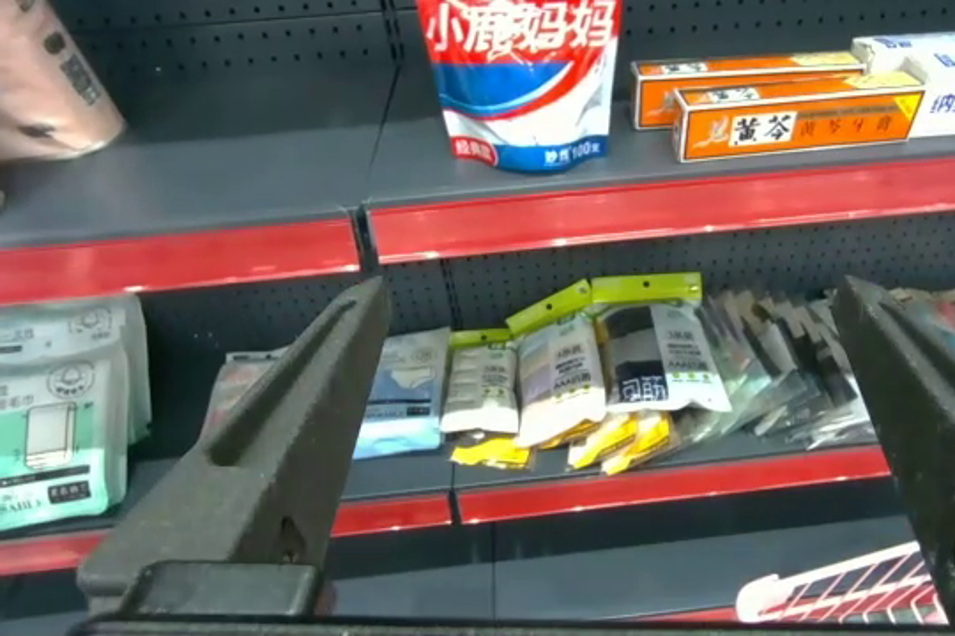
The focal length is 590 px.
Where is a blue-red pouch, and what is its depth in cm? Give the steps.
Pixel: (522, 78)
Edges: (437, 86), (612, 86)
Size in the image = 612 − 437 = 175 px
Physical size ≈ 12.7 cm
Depth = focal length × physical size ÷ size in the image = 590 × 12.7 ÷ 175 = 42.8 cm
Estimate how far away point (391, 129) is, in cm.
51.9
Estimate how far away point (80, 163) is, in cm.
49.4
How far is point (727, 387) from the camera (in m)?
0.744
